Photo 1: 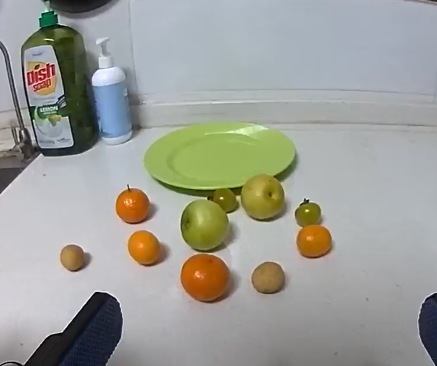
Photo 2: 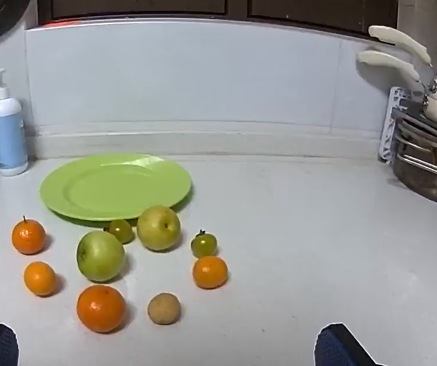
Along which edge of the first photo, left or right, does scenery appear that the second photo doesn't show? Left
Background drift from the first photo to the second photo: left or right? Left
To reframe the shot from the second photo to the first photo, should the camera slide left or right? Left
